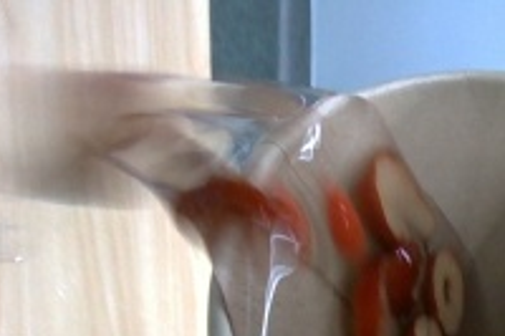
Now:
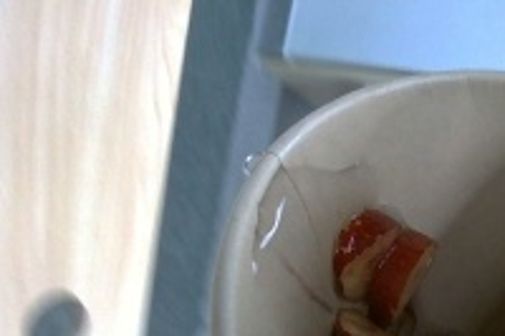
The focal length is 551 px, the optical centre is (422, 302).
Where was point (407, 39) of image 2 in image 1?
[424, 70]
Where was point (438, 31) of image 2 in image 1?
[452, 55]
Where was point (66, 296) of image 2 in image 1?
out of view
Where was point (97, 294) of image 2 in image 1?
out of view
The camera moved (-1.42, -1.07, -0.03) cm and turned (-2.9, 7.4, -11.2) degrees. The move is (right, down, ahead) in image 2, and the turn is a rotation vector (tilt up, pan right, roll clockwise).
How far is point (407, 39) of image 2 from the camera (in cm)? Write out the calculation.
Match in image 1: (424, 70)
Lens distortion: small
Without the rotation = (424, 70) rotated by (2.9, -7.4, 11.2) degrees = (401, 34)
Shift in x = 401 - 407 = -6 px, too small to triangulate
Depth by eye ≈ 142.4 cm
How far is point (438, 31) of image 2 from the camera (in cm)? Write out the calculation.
Match in image 1: (452, 55)
Lens distortion: small
Without the rotation = (452, 55) rotated by (2.9, -7.4, 11.2) degrees = (432, 26)
Shift in x = 432 - 438 = -6 px, too small to triangulate
Depth by eye ≈ 140.6 cm
